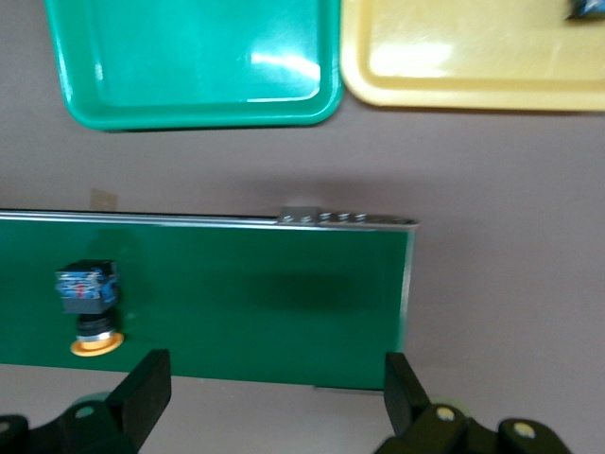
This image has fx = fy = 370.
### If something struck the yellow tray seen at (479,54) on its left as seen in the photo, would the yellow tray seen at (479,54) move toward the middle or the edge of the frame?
the edge

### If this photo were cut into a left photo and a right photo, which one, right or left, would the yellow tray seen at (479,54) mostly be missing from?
left

